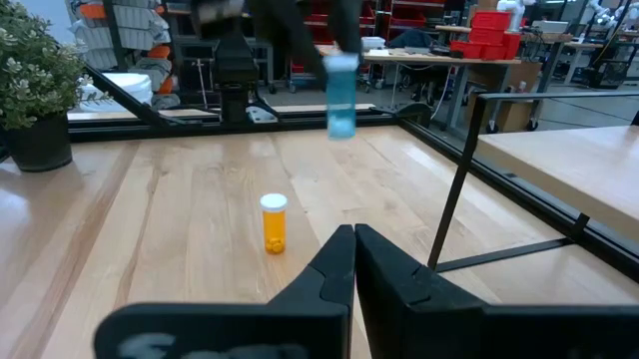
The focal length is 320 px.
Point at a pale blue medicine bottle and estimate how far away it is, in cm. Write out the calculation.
Location: (340, 98)
Edges: (340, 53), (345, 138)
Span in pixels = sqrt((345 - 340)**2 + (138 - 53)**2) = 85 px
Actual span ~ 6.5 cm
Depth = focal length * actual span / span in pixels = 320 * 6.5 / 85 = 24.5 cm
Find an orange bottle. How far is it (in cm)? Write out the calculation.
Location: (273, 223)
Edges: (274, 193), (274, 253)
Span in pixels = 253 - 193 = 60 px
Actual span ~ 6.5 cm
Depth = focal length * actual span / span in pixels = 320 * 6.5 / 60 = 34.7 cm
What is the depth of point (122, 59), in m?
2.229
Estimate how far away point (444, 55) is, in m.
2.831
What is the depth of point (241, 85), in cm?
62.0
